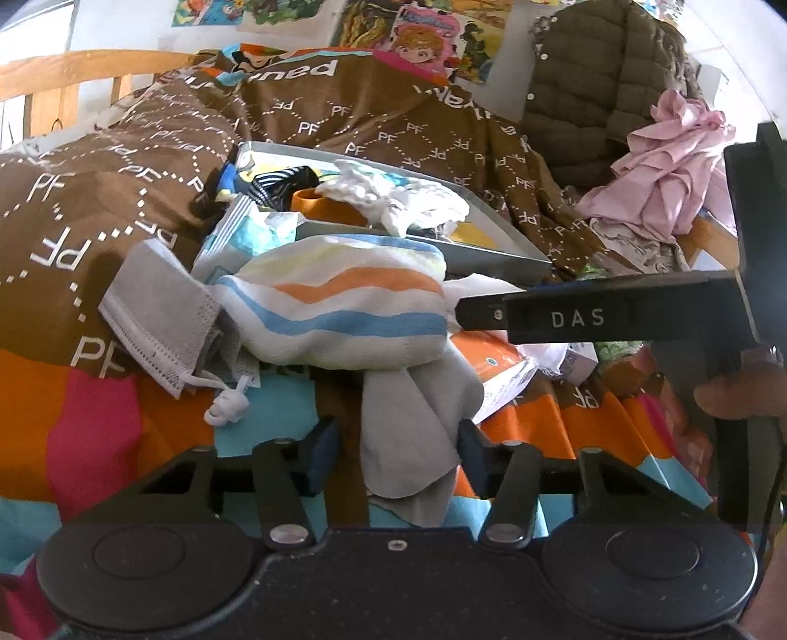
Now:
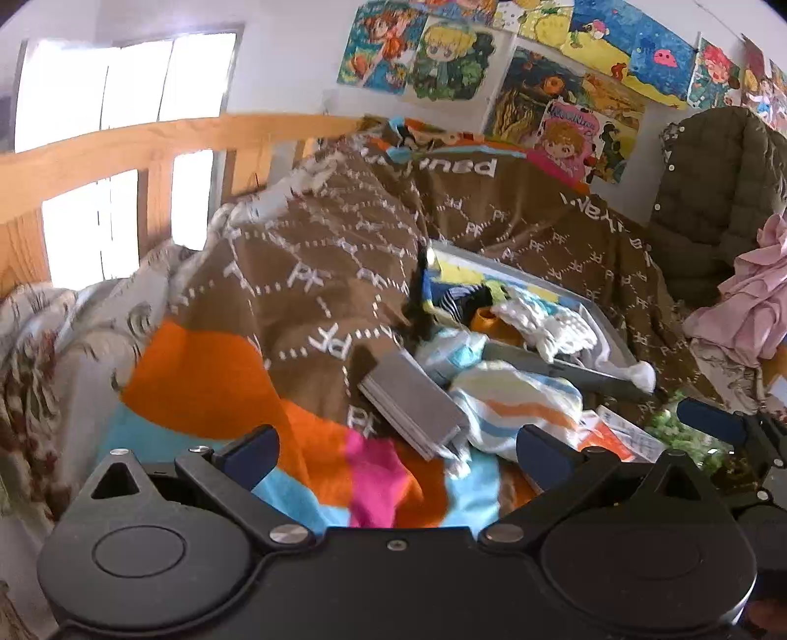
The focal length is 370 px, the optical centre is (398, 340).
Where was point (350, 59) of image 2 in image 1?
[186, 1]
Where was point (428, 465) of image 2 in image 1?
[180, 407]
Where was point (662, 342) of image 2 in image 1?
[555, 223]
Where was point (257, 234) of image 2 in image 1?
[13, 160]
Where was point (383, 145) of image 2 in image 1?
[213, 72]
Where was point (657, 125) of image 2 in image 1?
[527, 21]
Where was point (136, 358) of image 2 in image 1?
out of view
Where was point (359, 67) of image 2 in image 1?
[195, 5]
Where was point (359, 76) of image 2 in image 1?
[195, 14]
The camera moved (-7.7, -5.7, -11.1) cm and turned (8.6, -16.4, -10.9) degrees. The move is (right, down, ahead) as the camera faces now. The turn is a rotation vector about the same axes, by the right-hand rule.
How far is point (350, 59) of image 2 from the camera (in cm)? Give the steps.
Match in image 1: (186, 1)
Lens distortion: too large to triangulate
Depth by eye ≈ 104.5 cm
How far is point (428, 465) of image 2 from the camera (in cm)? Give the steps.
Match in image 1: (180, 407)
Lens distortion: too large to triangulate
Depth by eye ≈ 25.9 cm
